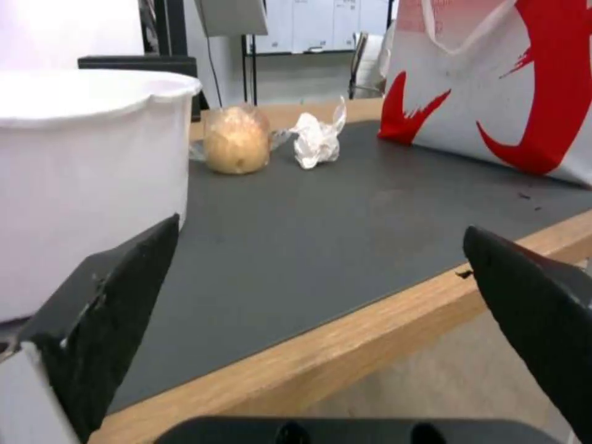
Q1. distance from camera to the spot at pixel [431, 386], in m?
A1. 1.190 m

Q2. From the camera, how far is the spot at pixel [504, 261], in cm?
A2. 9.1 cm

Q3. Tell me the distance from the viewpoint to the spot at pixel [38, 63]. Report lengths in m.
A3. 0.585 m

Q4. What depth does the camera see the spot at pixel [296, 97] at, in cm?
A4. 333.7 cm

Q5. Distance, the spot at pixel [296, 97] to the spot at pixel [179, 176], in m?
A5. 3.261 m

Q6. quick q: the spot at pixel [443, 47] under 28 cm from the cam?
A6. no

